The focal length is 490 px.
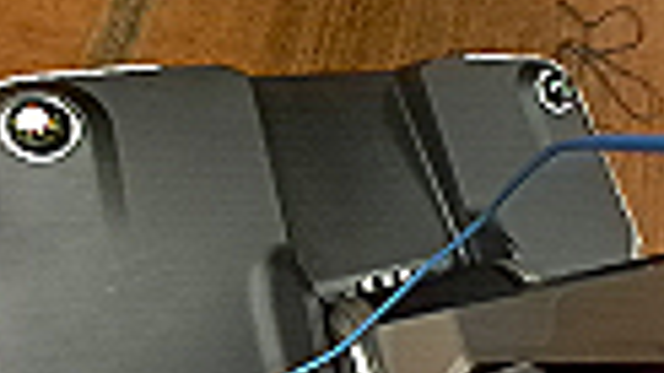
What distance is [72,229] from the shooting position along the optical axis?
397mm

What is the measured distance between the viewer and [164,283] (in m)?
0.399

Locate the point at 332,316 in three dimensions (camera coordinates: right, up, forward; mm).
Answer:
(0, -98, 367)

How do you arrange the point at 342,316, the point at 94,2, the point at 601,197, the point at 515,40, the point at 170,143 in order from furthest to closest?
the point at 515,40, the point at 94,2, the point at 601,197, the point at 170,143, the point at 342,316

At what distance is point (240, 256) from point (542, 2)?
0.916m

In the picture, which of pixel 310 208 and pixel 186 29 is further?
pixel 186 29

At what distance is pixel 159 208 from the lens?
0.417m

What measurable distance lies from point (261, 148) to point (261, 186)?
0.120 ft

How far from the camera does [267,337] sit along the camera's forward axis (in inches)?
15.51

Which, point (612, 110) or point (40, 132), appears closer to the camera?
point (40, 132)

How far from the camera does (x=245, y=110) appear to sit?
1.521 ft

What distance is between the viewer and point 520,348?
0.708 feet

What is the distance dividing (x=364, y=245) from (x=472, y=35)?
62.9 centimetres

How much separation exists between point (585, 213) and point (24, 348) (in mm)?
558

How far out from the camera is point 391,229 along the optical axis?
19.40 inches

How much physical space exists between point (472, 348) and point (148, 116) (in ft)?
1.092

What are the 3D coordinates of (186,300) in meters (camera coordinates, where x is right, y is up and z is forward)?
(-0.115, -0.091, 0.397)

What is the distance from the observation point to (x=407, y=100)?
56.5 centimetres

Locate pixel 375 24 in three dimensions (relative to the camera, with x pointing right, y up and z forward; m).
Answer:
(0.077, 0.283, 0.868)

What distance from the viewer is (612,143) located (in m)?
0.194

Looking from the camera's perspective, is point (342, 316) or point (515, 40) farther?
point (515, 40)

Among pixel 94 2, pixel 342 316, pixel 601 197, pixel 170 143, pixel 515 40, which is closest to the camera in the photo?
pixel 342 316

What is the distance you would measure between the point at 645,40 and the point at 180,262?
1.188m
